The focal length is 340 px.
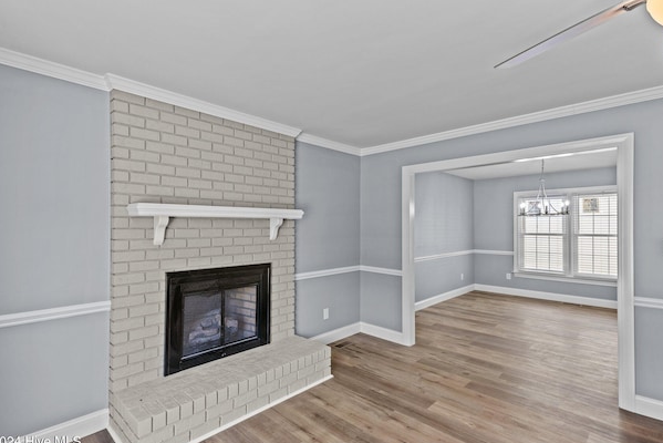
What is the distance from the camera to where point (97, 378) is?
97.7 inches

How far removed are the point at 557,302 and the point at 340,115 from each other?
18.8ft

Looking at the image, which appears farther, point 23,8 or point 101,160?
point 101,160

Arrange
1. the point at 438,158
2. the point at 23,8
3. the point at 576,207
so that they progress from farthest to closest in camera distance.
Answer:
the point at 576,207 → the point at 438,158 → the point at 23,8

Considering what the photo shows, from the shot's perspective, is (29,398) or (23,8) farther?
(29,398)

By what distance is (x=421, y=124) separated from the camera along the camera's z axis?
359 centimetres

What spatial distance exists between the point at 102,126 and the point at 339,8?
1.95 m

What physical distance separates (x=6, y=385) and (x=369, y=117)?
11.1 ft

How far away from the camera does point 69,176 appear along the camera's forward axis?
239cm

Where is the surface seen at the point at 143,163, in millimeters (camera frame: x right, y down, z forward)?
(-1435, -442, 2642)

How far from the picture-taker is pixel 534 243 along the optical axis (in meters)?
6.92

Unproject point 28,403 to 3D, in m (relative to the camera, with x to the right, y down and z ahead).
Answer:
(-1.96, 1.18, 2.22)

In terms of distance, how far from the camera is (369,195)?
467cm

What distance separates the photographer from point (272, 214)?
3309mm

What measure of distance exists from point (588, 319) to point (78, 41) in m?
6.80

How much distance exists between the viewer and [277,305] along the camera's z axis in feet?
11.7

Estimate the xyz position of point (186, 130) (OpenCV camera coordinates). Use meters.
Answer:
(-1.21, -0.76, 2.90)

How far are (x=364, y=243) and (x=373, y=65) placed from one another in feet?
9.06

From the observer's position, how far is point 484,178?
7452 millimetres

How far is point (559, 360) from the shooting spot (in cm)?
372

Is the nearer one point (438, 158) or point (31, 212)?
point (31, 212)

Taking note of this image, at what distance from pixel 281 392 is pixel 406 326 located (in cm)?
187

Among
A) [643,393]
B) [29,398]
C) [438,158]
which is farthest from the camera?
[438,158]
